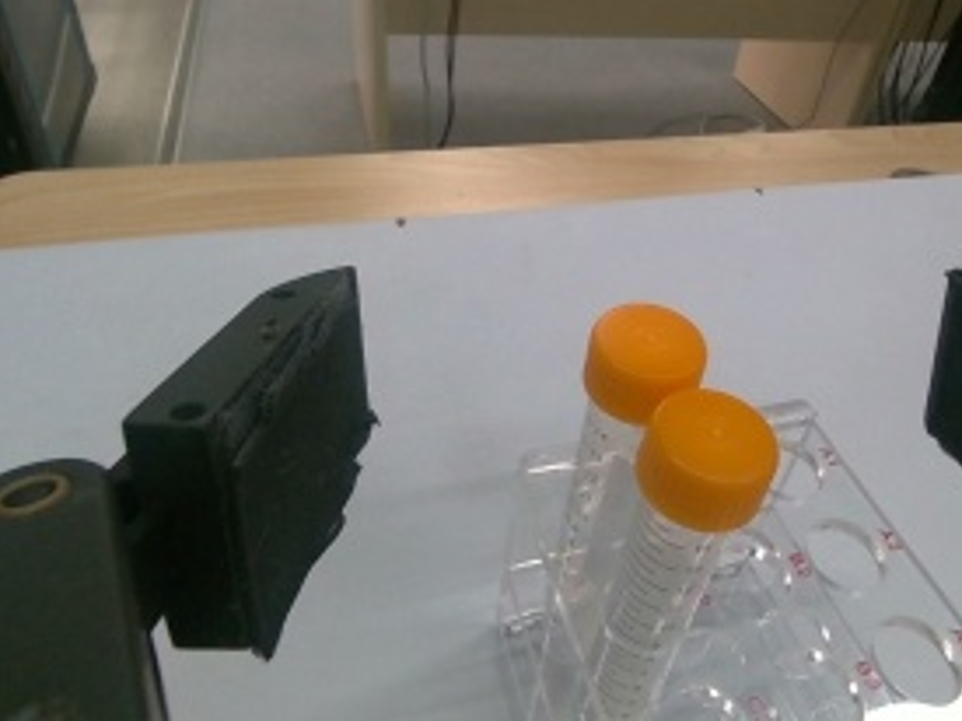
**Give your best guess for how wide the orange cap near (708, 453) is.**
Approx. 0.8 inches

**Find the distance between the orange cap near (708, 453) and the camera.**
Approx. 4.5 inches

